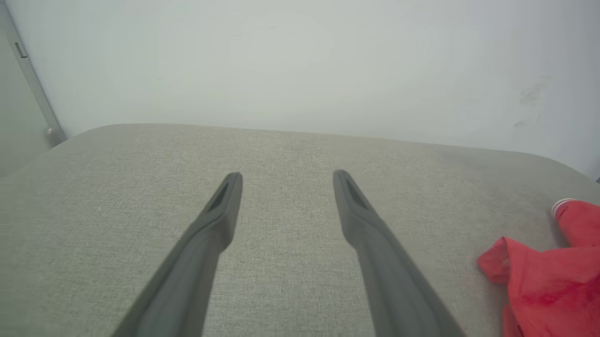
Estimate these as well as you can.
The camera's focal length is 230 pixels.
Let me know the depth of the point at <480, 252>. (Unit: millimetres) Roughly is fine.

250

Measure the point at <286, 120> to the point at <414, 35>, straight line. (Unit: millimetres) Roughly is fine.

393

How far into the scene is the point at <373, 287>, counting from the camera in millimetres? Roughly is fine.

64

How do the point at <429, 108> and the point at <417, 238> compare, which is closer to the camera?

point at <417, 238>

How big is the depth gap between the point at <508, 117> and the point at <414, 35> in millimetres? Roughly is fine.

116

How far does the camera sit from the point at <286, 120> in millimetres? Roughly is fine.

665

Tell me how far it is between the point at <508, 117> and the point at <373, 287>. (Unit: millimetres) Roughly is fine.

888

